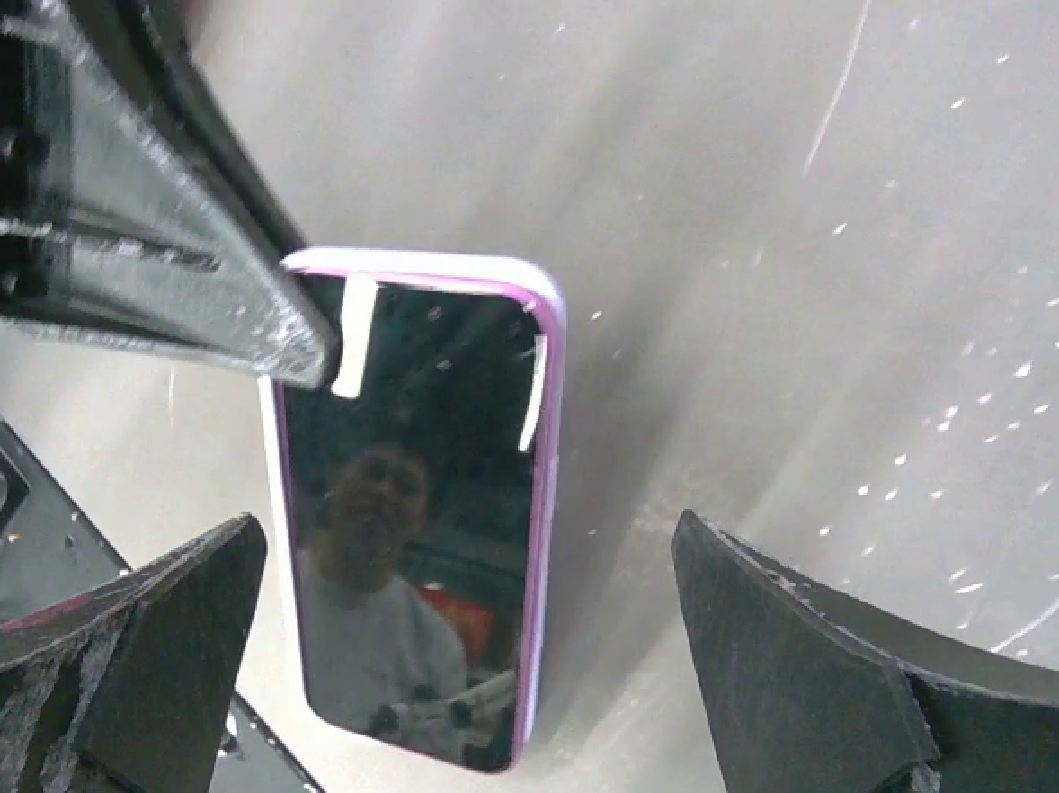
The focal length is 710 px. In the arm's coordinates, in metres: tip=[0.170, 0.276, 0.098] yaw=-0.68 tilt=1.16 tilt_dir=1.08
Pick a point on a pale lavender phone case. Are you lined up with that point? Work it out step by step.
Pale lavender phone case: pixel (428, 270)
Where the gripper would land, going straight down: (516, 545)
Offset right in the image ≈ -0.007 m
Offset up in the image ≈ 0.058 m
Image right, in the arm's axes = (cos(yaw), sin(yaw)) = (cos(-0.68), sin(-0.68)) = (0.778, -0.629)
Image up, in the arm's axes = (-sin(yaw), cos(yaw)) = (0.629, 0.778)
Move = offset right * image right + offset up * image up = -0.007 * (0.778, -0.629) + 0.058 * (0.629, 0.778) = (0.031, 0.050) m
New position = tip + move = (0.170, 0.276) + (0.031, 0.050) = (0.201, 0.326) m
Length of the move = sqrt(0.031^2 + 0.050^2) = 0.059 m
Lined up (within 0.02 m)? 0.059 >= 0.02, so no
